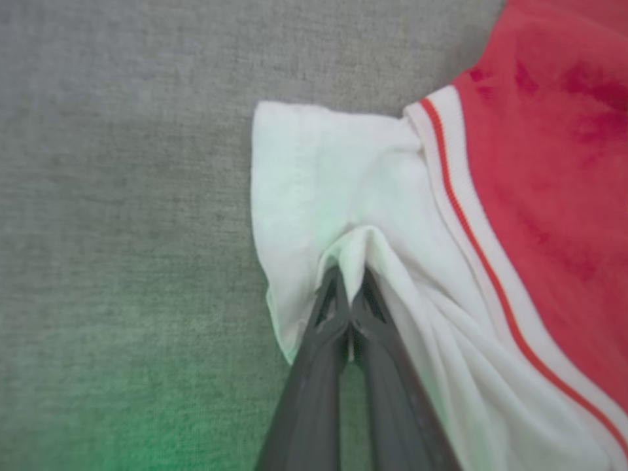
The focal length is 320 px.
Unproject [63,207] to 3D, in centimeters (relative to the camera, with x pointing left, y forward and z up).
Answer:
(7.2, 9.9, 0.8)

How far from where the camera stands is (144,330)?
9.6 cm

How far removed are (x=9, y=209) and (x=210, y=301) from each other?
6.3 centimetres

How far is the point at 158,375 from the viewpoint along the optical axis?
0.313 ft

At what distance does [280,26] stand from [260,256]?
84 millimetres

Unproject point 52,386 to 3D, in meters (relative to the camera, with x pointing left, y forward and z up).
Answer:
(0.071, 0.093, -0.041)

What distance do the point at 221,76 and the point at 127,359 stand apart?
0.301 ft

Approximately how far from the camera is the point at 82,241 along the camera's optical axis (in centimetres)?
9.8

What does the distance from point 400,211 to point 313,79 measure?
56 mm

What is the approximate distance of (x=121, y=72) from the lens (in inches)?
4.22

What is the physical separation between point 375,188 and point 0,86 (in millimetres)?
122

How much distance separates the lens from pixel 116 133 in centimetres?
10.3

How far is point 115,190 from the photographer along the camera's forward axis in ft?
0.33

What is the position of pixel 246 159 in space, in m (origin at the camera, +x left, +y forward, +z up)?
(0.021, 0.105, 0.024)

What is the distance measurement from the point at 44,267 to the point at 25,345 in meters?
0.02

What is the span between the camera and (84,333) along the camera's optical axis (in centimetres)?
9.5

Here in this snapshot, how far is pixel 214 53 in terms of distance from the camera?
11.1cm

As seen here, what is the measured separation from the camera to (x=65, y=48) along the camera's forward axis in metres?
0.11
